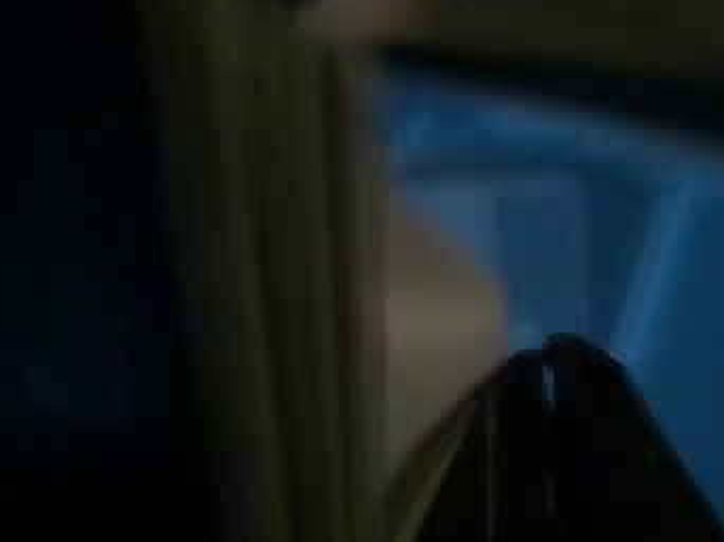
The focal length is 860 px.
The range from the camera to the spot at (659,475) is 78 millimeters.
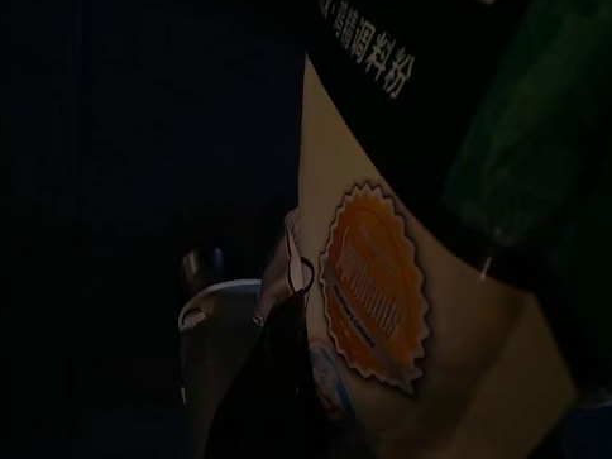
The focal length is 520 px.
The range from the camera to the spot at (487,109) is 63 millimeters.
